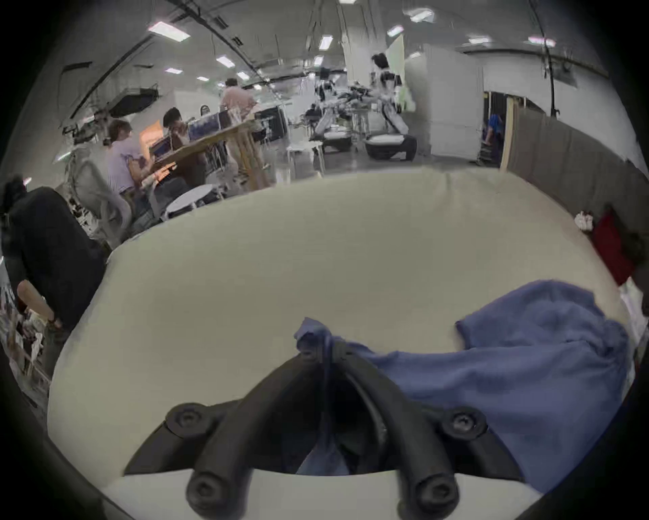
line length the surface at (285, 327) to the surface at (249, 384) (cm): 8.0
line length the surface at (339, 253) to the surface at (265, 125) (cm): 391.2
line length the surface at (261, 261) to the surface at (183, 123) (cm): 233.0
